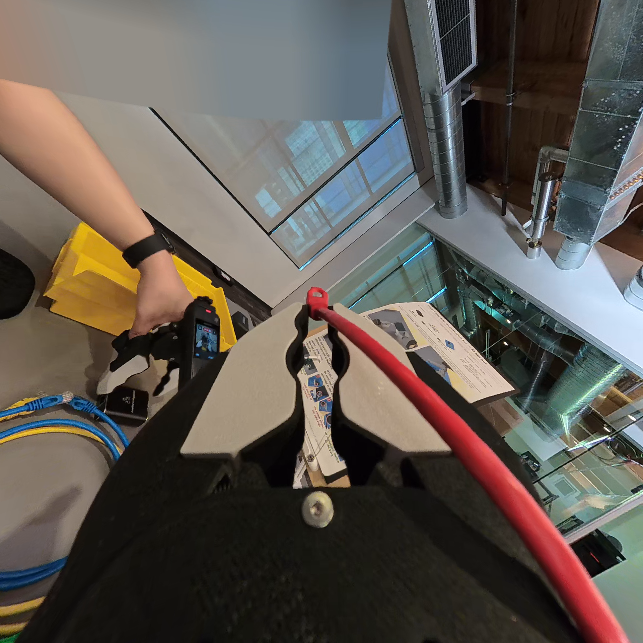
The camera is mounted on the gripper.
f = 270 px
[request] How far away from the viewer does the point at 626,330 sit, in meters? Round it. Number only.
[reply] 2.1
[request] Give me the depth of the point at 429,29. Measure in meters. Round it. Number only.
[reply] 1.9
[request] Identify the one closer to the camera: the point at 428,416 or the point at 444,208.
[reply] point at 428,416
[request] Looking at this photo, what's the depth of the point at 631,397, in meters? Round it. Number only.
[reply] 3.2
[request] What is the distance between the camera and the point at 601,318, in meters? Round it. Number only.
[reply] 2.2
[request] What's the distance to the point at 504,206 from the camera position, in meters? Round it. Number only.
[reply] 2.9
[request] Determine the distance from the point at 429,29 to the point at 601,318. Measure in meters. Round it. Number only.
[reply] 2.6
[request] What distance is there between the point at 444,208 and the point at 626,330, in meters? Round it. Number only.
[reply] 2.1
